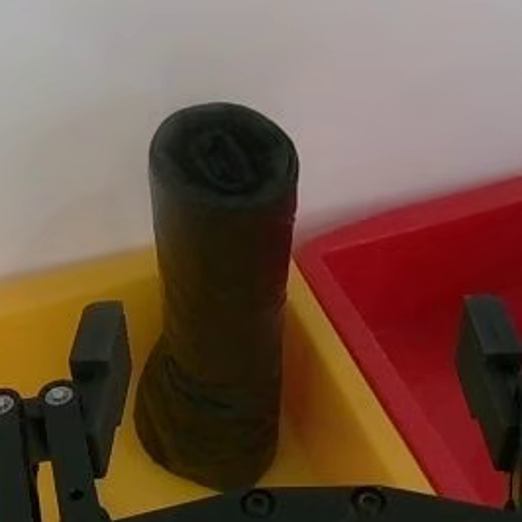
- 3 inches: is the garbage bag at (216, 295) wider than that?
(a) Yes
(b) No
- (b)
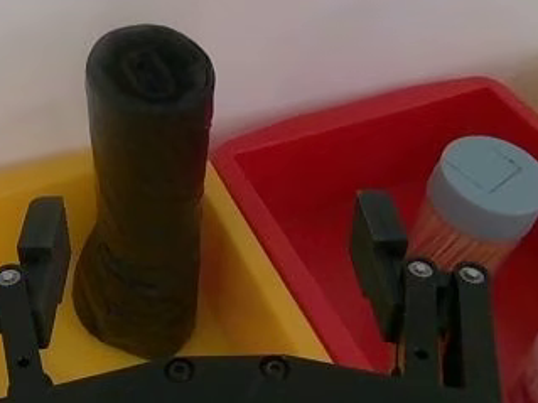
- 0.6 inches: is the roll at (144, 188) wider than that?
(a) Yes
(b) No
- (a)
